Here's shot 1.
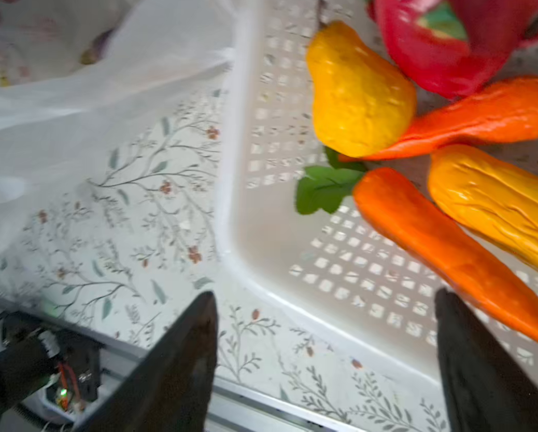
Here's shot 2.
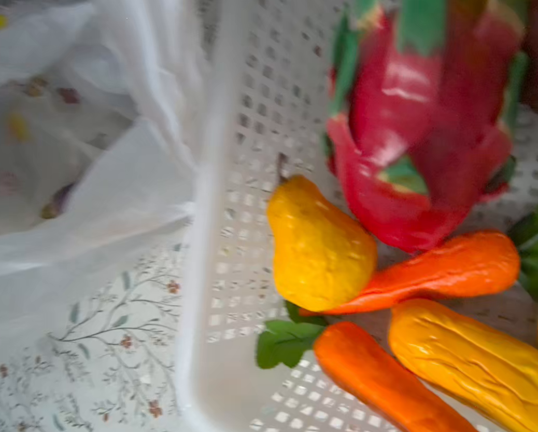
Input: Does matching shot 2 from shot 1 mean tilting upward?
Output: yes
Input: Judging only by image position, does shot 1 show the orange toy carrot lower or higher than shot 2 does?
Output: higher
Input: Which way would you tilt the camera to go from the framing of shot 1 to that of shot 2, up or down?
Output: up
